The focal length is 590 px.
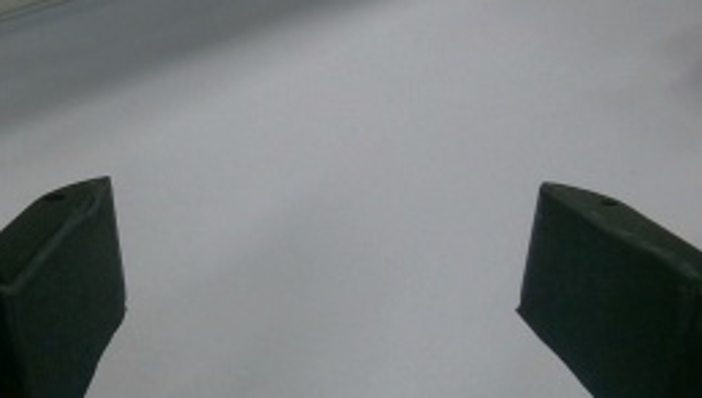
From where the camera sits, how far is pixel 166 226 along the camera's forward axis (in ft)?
0.579

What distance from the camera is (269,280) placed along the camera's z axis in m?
0.178

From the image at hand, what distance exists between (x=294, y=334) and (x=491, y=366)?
63mm

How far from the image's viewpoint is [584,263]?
94 millimetres

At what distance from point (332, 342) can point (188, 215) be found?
2.34 inches

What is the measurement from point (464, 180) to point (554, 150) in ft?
0.156

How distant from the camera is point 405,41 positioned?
0.258 metres

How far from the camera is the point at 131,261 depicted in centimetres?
16.7

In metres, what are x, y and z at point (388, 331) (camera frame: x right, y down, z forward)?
(0.011, 0.041, 0.182)

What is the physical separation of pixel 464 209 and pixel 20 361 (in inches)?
6.76

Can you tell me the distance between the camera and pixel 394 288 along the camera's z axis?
191 mm

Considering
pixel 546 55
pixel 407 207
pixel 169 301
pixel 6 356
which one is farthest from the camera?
pixel 546 55

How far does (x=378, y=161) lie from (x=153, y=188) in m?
0.081

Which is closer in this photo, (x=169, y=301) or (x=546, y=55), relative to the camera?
(x=169, y=301)

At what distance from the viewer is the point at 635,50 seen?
306mm

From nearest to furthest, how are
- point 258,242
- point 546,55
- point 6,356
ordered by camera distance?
1. point 6,356
2. point 258,242
3. point 546,55

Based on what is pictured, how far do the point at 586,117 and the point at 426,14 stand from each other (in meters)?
0.082

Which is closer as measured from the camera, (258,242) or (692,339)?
(692,339)

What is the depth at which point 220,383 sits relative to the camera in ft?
0.513

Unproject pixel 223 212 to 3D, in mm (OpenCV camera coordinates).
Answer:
(-41, 4, 186)

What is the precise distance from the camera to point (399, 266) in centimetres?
19.6

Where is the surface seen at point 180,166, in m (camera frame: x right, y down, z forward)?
(-0.056, -0.011, 0.190)
